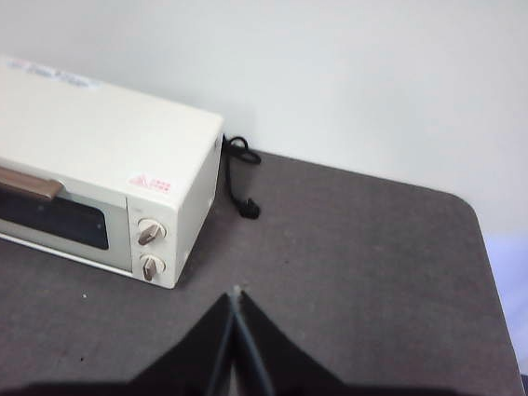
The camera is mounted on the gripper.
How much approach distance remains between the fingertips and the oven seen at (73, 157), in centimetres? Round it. 39
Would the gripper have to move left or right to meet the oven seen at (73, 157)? left
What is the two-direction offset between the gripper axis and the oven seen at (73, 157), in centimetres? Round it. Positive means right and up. [-20, -4]
